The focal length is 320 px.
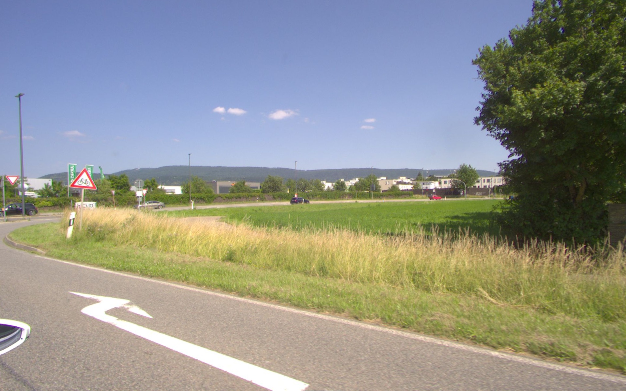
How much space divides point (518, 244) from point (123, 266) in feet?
41.9

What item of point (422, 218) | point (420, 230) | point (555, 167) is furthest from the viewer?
point (422, 218)

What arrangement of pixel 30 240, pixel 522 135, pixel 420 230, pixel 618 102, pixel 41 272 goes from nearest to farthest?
pixel 41 272
pixel 618 102
pixel 522 135
pixel 30 240
pixel 420 230

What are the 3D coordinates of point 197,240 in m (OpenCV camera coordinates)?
(-3.70, 1.21, 10.21)

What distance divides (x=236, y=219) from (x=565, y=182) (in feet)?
68.6

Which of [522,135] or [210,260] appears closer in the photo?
[210,260]

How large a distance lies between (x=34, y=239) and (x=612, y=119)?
1798 cm

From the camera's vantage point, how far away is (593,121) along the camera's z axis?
26.4 feet

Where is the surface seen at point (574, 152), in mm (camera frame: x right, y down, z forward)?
(7905, -1439, 9672)

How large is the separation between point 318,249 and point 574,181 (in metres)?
8.09

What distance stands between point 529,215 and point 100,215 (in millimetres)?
17803

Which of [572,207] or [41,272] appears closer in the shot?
[41,272]

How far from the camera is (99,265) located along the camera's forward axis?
25.4 feet

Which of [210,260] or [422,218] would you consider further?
[422,218]

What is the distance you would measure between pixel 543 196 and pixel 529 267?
679cm

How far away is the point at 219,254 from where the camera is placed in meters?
9.03

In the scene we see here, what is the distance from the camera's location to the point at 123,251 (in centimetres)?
957

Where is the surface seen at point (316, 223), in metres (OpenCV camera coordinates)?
(0.23, 1.57, 23.66)

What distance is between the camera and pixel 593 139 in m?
8.53

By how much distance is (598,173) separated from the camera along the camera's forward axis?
9440mm

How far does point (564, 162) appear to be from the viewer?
9804 millimetres

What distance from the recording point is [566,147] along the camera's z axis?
8.39 meters

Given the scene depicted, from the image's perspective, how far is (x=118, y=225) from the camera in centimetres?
1360
